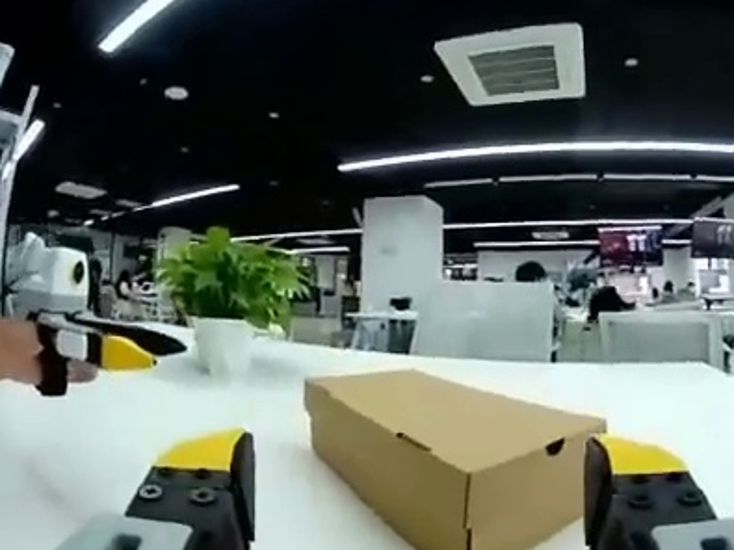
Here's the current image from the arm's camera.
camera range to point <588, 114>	291.9 cm
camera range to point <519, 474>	21.5 cm
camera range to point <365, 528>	27.9 cm
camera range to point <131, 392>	60.5 cm
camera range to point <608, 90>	249.7 cm
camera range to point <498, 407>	33.3 cm
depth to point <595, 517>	7.1 cm
